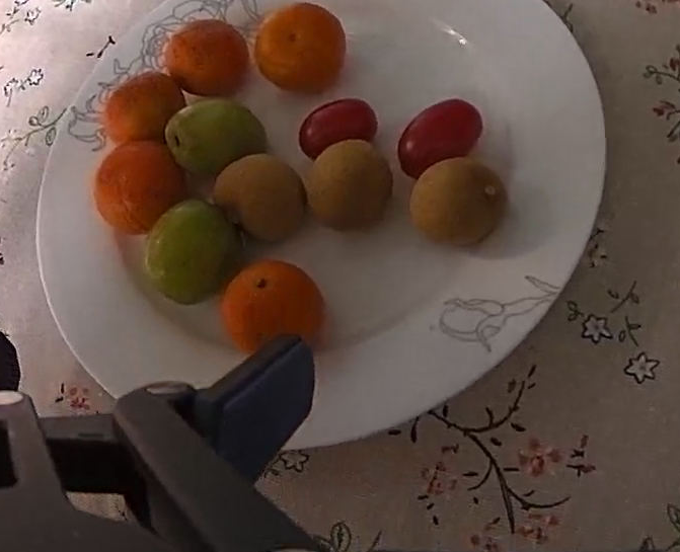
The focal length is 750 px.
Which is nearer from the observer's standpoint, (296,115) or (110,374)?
(110,374)

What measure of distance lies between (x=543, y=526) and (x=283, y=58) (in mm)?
176

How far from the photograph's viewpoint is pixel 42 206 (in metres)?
0.27

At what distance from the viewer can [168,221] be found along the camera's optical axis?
23.5 cm

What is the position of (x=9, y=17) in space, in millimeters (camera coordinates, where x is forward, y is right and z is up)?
(353, -179, 125)

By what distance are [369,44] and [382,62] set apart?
11mm

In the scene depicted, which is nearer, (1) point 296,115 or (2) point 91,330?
(2) point 91,330

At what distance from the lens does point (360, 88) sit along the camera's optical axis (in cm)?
27.1

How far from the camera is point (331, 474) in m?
0.22

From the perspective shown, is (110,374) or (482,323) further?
(110,374)

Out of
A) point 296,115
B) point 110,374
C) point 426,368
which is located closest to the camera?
point 426,368

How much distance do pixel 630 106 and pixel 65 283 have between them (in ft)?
0.69

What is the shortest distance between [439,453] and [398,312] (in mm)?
44

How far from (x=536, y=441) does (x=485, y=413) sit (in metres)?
0.02

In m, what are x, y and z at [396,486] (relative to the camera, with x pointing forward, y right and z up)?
(0.215, 0.015, -0.062)

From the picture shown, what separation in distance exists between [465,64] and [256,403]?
0.614 ft

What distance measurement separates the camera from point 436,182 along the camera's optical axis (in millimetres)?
221

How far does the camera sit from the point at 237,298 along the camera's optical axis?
220 millimetres

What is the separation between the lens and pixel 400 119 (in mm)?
261

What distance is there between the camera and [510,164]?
237mm

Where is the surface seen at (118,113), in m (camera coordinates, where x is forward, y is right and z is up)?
(0.262, -0.082, 0.055)

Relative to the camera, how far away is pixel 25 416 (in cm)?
8.8

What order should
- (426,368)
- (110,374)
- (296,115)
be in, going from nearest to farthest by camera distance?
(426,368), (110,374), (296,115)
